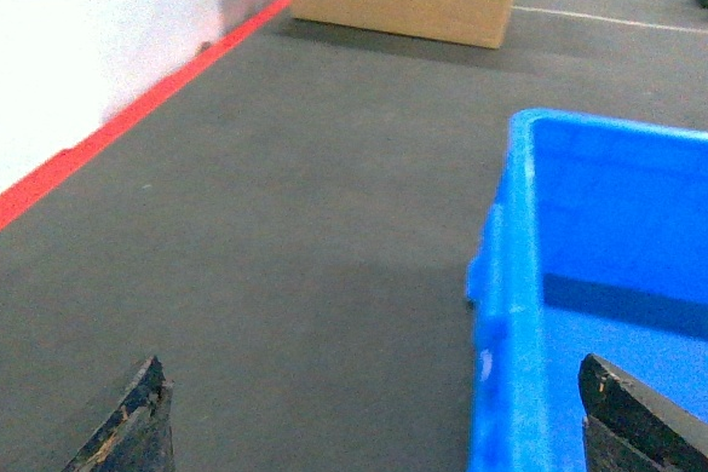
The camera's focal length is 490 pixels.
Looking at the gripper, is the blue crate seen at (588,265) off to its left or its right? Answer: right
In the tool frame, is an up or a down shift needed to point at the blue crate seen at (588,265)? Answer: down
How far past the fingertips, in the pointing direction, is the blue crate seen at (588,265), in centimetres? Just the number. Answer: 31.4
